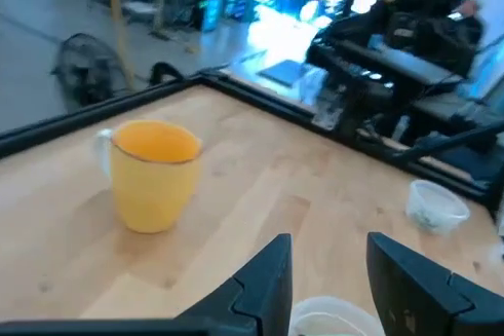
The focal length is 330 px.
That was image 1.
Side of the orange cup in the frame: left.
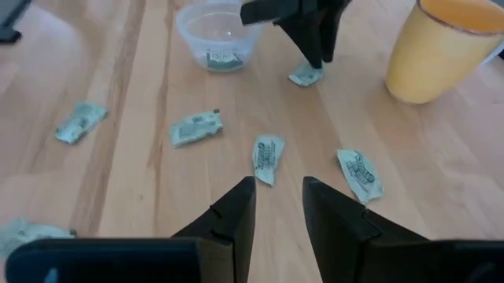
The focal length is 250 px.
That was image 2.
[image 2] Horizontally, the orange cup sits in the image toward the right.
